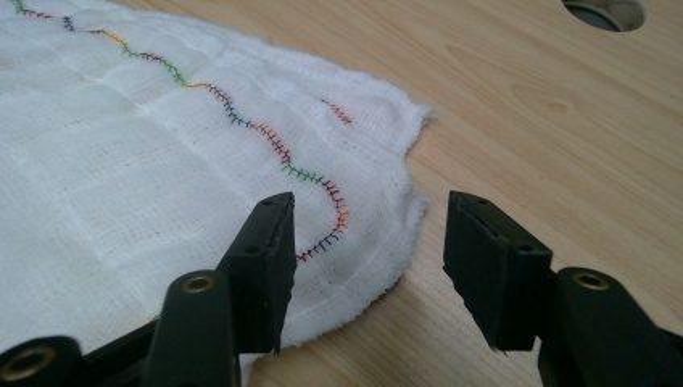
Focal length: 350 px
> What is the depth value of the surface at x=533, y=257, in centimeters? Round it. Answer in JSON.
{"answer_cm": 7}
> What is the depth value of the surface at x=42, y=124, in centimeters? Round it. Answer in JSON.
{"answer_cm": 13}
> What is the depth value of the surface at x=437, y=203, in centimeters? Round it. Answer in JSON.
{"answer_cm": 14}
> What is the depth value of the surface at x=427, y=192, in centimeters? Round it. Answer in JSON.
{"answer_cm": 14}
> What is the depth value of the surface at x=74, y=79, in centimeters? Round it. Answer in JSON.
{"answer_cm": 15}
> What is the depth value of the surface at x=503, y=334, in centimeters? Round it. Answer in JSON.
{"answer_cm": 7}
